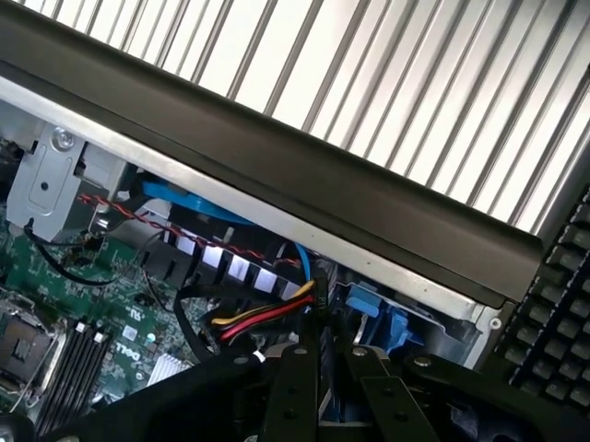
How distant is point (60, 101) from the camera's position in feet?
0.60

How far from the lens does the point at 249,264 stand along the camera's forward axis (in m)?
0.25

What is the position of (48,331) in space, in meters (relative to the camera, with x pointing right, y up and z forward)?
(-0.242, -0.105, 0.352)

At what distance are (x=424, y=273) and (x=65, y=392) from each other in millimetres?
376

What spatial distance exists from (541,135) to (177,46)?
348 mm

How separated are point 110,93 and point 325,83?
21.2 cm

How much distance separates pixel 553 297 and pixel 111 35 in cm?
46.5

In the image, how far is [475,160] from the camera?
0.33m

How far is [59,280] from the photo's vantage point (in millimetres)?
356

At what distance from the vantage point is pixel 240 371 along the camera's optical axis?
0.10 m

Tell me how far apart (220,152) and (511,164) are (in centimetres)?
27.6

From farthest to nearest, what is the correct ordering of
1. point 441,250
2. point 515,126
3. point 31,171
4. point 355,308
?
point 515,126, point 31,171, point 355,308, point 441,250

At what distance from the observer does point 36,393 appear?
36.3 centimetres

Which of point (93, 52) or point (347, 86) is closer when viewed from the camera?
point (93, 52)

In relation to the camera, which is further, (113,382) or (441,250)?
(113,382)

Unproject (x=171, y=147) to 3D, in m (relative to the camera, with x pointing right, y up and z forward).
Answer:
(-0.059, 0.037, 0.175)

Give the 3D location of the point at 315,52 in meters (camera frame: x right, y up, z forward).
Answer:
(0.020, 0.163, 0.340)

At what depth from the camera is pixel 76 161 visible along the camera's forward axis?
0.26 meters

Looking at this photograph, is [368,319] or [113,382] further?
[113,382]

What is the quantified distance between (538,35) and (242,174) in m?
0.32

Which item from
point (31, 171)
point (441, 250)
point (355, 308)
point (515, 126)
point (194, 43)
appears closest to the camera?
point (441, 250)

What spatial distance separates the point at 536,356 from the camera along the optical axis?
11.36 inches

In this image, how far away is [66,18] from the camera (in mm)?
359
